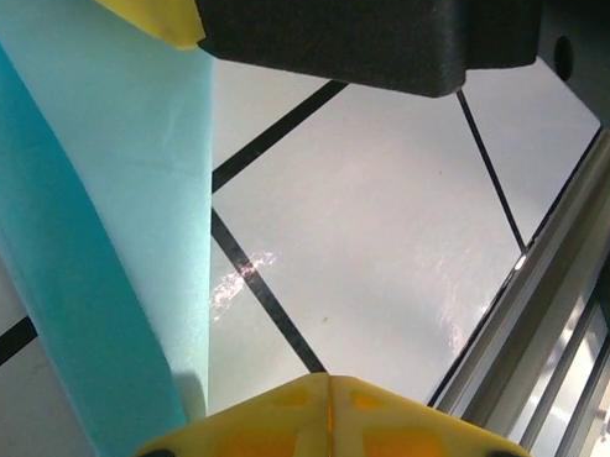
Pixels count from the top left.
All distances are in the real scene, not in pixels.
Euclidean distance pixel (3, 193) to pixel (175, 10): 4.7 cm.
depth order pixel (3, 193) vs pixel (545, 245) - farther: Pixel (545, 245).
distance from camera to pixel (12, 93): 8.5 cm.
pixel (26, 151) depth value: 8.6 cm.
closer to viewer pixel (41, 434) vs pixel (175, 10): Pixel (175, 10).
